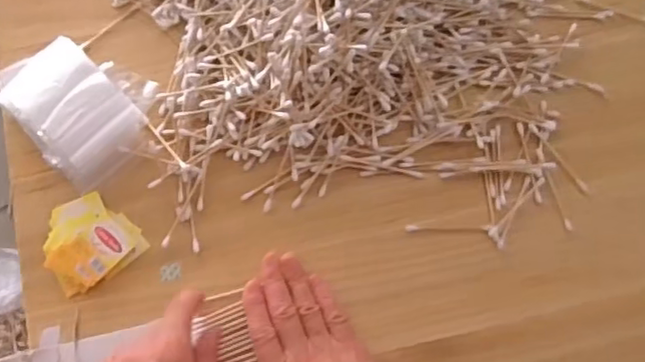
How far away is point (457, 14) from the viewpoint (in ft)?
1.740

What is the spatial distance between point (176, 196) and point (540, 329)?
0.292m

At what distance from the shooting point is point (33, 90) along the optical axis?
1.546 ft

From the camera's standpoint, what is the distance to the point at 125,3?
0.529 metres

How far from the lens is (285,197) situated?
486 millimetres

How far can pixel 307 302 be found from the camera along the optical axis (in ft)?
1.485

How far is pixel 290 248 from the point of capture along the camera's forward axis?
48.8 cm

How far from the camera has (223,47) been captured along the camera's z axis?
0.504 metres

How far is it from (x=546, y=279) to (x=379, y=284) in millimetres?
125

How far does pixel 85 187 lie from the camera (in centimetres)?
47.9

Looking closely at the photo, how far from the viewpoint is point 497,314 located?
47.8 centimetres

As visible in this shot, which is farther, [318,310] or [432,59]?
[432,59]

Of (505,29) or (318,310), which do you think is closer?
(318,310)

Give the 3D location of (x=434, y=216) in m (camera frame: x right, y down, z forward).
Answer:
(0.087, 0.028, 0.498)

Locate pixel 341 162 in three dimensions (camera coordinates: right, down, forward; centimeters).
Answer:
(1.4, -1.4, 49.4)

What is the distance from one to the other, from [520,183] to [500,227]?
0.040m

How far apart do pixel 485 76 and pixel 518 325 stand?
0.201m

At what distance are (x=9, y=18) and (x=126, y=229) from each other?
0.219 metres

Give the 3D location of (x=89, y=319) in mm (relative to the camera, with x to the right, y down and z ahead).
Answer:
(-173, 103, 451)

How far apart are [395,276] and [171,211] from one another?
0.183 meters
